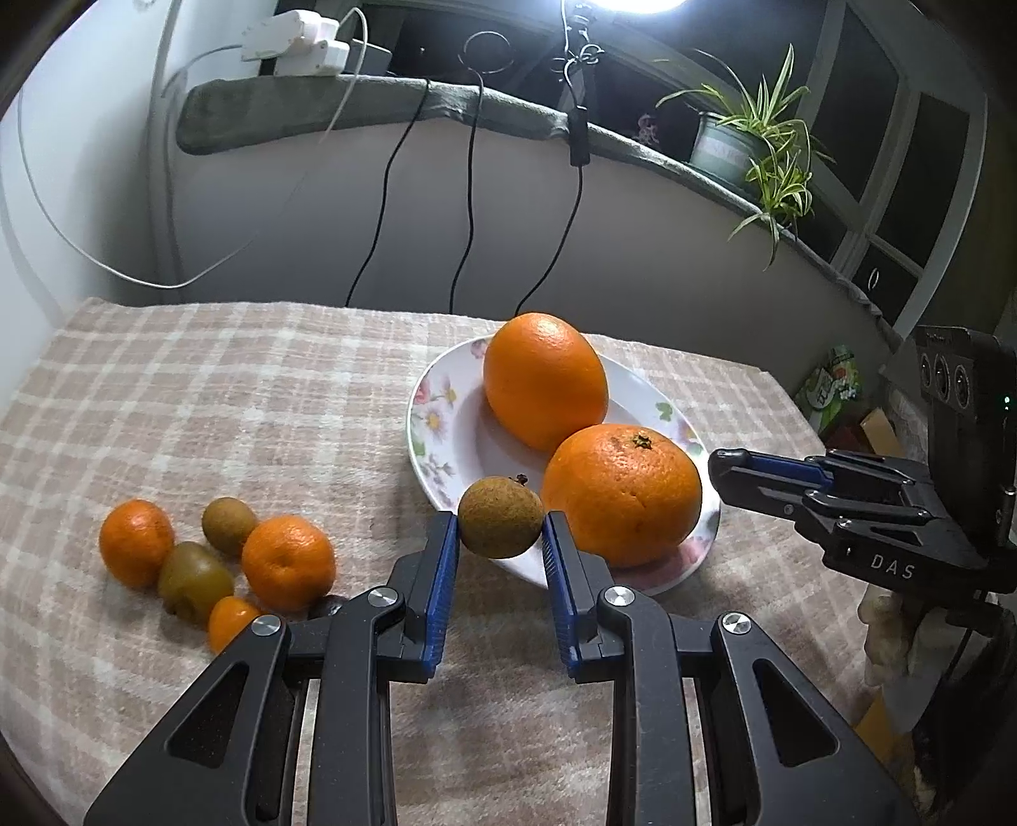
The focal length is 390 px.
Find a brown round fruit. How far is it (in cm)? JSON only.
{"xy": [501, 518], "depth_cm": 11.4}
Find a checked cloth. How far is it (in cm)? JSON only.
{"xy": [255, 382], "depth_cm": 20.7}
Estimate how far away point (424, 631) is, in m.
0.07
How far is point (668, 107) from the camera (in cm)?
81.5
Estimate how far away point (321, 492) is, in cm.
17.3
